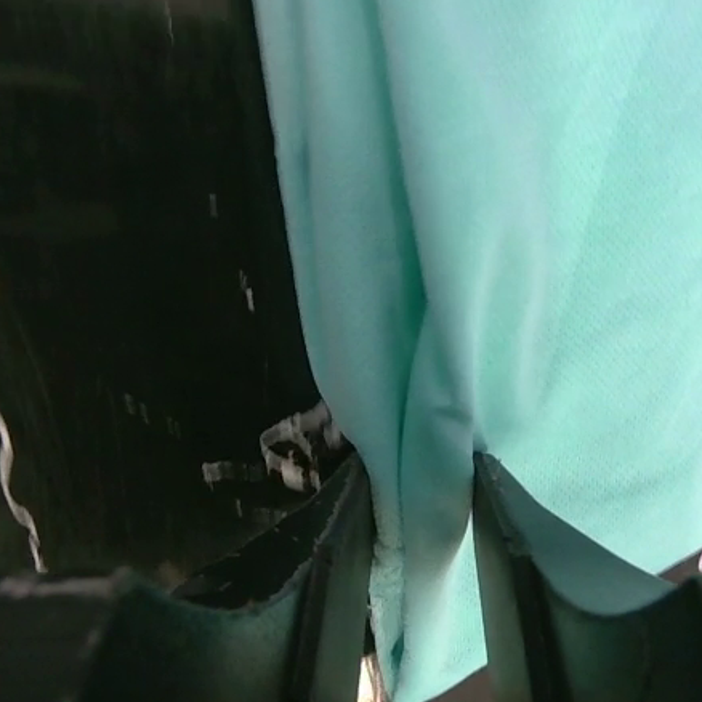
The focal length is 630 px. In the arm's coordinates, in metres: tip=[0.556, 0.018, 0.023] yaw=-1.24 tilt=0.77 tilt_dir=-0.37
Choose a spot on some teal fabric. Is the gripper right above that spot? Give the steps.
Teal fabric: at (611, 239)
Where the gripper would land: (420, 468)
Error right in the image ≈ 0.064 m
Error up in the image ≈ 0.050 m
Image right, in the arm's axes = (cos(yaw), sin(yaw)) = (cos(-1.24), sin(-1.24)) = (0.325, -0.946)
Image up, in the arm's axes = (-sin(yaw), cos(yaw)) = (0.946, 0.325)
Move = error right × image right + error up × image up = 0.064 × (0.325, -0.946) + 0.050 × (0.946, 0.325) = (0.068, -0.044) m
Target = tip + move = (0.556, 0.018) + (0.068, -0.044) = (0.624, -0.026) m
Length of the move = √(0.068² + (-0.044)²) = 0.081 m
Lined up (within 0.02 m)? 0.081 ≥ 0.02, so no
